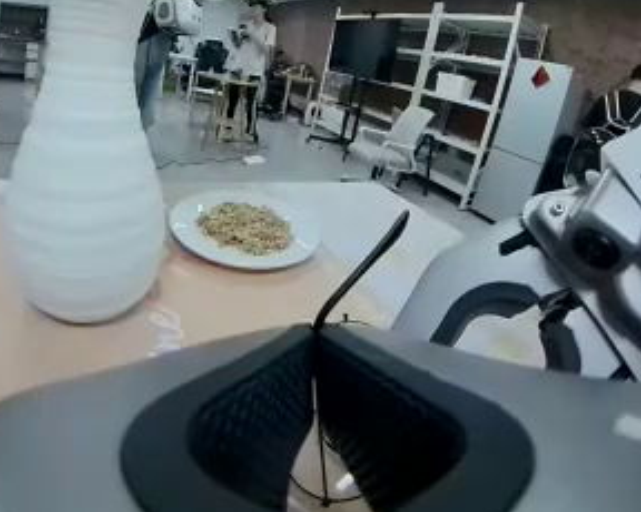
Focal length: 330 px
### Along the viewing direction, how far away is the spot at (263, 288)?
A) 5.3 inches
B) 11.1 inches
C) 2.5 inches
B) 11.1 inches

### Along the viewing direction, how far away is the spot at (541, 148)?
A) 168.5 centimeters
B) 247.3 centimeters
B) 247.3 centimeters

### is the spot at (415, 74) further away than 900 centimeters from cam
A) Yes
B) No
B) No

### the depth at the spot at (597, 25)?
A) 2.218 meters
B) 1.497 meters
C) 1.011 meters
A) 2.218 meters

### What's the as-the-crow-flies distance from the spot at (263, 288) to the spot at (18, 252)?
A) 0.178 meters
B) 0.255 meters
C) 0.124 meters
A) 0.178 meters

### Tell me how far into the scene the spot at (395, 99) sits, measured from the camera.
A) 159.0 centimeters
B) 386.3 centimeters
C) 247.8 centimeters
B) 386.3 centimeters

